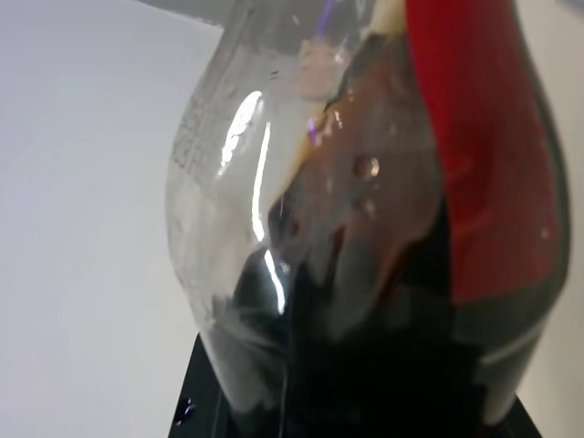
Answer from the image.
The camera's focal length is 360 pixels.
Query: Does point column 238, row 369 lie beyond 39 millimetres of the camera?
(1) Yes
(2) No
Result: (1) Yes
Query: What distance is point column 360, row 358 from the camera at?
(1) 73 millimetres
(2) 50 millimetres
Result: (1) 73 millimetres
Query: Give me the range from the camera to point column 218, row 409.
(1) 69 millimetres
(2) 273 millimetres
(3) 543 millimetres
(4) 138 millimetres
Result: (1) 69 millimetres
Query: How far apart are point column 360, row 358 and point column 238, row 369 in real space, point to point?
(1) 15 millimetres
(2) 9 millimetres
(3) 27 millimetres
Result: (3) 27 millimetres
